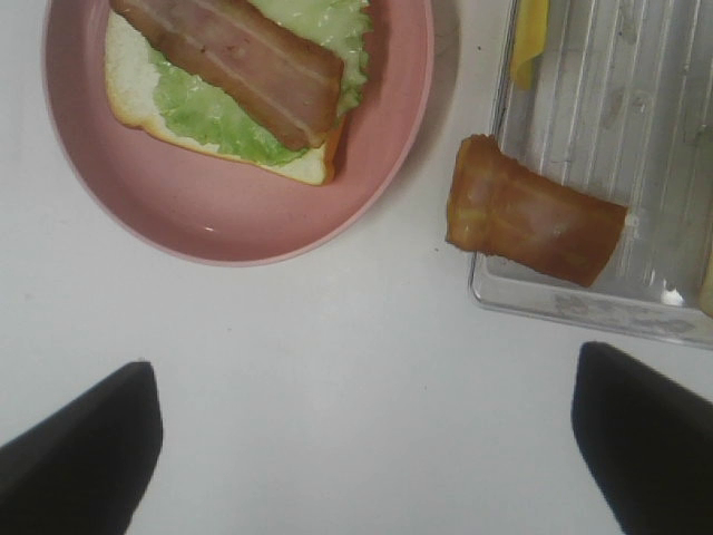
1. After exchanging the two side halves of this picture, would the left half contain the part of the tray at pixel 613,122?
yes
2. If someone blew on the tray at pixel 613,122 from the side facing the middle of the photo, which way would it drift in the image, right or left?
right
